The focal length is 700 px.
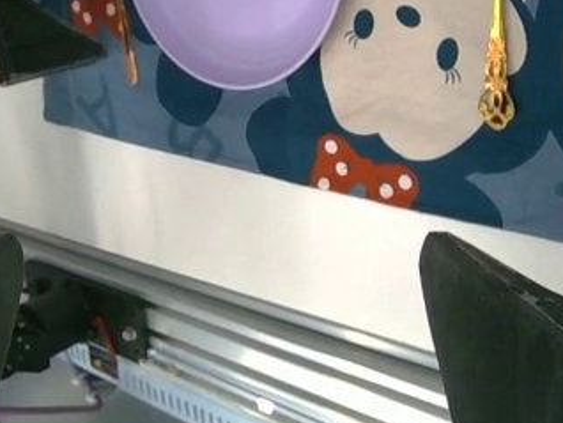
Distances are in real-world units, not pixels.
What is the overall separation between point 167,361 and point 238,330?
116 mm

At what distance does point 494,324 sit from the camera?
114mm

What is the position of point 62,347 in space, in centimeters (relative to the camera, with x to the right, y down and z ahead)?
(-21.6, 13.3, 68.6)

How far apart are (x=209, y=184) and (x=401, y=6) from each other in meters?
0.225

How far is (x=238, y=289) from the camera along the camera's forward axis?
58.1cm

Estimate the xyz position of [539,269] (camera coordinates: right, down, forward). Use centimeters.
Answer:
(14.8, 3.3, 41.3)

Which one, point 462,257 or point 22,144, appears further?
point 22,144

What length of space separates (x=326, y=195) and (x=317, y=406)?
0.179 m

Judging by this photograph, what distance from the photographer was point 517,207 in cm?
40.5

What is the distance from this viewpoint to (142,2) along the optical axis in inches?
19.89

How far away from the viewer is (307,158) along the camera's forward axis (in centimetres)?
48.6

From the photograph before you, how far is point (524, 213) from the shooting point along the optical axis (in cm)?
40.3

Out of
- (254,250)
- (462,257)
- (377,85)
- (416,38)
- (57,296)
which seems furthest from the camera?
(57,296)

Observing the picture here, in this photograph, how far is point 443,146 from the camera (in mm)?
420

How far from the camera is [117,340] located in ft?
2.288

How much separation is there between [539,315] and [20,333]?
617mm

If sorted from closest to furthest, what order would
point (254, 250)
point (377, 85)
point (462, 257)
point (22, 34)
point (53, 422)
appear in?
point (462, 257) < point (377, 85) < point (22, 34) < point (254, 250) < point (53, 422)

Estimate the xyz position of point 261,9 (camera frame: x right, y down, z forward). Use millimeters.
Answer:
(-14, -139, 466)

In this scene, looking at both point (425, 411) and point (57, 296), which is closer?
point (425, 411)

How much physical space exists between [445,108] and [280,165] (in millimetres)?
136

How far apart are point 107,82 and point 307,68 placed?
0.218m

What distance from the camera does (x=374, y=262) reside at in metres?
0.484

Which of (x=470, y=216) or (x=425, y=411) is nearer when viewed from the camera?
(x=470, y=216)
